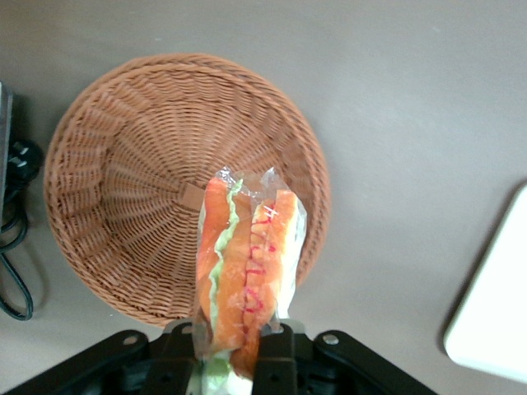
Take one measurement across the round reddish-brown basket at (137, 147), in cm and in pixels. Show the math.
True size ≈ 28.7 cm
Opposite edges: (50, 222), (316, 140)
Size in the image = √((316 − 50)² + (222 − 140)²) = 278 px
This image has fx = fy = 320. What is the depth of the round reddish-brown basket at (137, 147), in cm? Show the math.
Distance from the camera = focal length × true size / size in the image = 320 × 28.7 / 278 = 33.0 cm
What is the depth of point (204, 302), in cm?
11.9
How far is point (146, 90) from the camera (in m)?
0.32
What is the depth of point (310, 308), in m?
0.42
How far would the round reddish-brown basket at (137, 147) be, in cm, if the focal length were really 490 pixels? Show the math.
Distance from the camera = focal length × true size / size in the image = 490 × 28.7 / 278 = 50.6 cm
